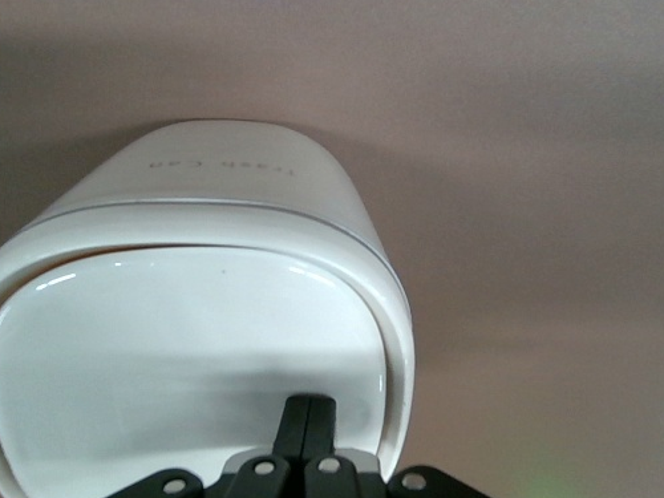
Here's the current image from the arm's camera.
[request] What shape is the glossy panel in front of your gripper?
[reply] A rounded rectangle
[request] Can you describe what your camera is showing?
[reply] A white trash can with a glossy lid stands against a plain brownish surface, with a black gripper at the bottom of the view.
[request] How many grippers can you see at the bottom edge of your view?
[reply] There is one gripper.
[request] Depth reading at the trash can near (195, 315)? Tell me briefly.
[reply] Somewhere near 135 millimetres.
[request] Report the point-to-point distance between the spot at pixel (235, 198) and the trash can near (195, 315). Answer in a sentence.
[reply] They're about 33 millimetres apart.
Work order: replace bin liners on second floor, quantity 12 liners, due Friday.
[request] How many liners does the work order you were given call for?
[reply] The work order calls for 12 liners.
